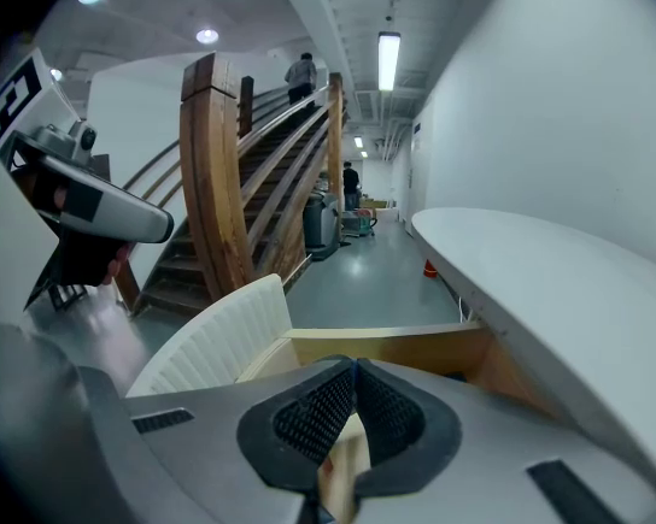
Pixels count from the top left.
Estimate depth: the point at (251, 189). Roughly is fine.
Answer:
852 millimetres
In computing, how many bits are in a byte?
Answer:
Eight bits
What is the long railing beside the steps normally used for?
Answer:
Holding on for support
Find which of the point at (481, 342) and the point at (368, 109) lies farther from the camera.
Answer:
the point at (368, 109)
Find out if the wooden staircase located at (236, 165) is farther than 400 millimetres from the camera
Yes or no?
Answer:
yes
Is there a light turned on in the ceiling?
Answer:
Yes, there are lit lights on the ceiling.
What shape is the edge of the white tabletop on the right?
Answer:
The edge of the white tabletop is curved.
